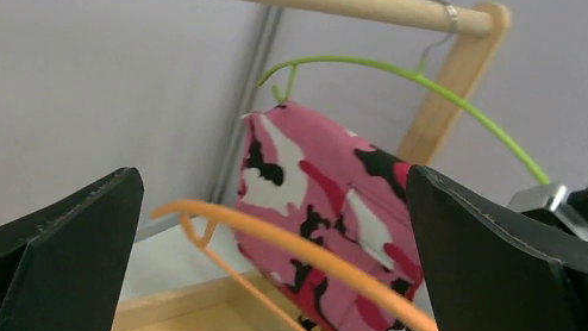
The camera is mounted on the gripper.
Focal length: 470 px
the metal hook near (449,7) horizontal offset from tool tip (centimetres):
right by 17.5
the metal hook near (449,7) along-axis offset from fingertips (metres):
0.300
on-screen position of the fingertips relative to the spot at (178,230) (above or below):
above
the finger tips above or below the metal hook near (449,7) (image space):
below
